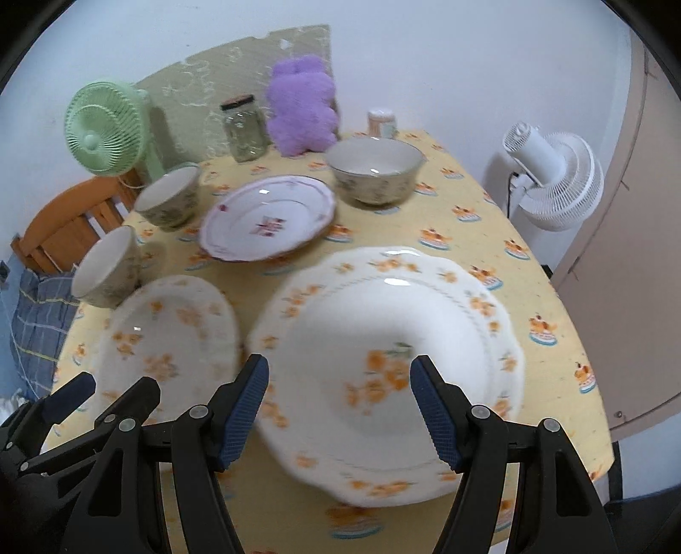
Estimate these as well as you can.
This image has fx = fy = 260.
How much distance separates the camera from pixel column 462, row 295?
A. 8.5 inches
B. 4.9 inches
A
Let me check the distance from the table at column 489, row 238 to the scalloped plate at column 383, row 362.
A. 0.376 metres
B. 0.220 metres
B
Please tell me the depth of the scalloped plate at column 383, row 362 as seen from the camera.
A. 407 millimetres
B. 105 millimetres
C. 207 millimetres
C
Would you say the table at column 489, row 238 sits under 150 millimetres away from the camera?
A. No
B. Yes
A
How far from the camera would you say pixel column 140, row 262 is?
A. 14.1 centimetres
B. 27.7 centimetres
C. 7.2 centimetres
B
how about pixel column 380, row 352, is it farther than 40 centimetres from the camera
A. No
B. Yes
A
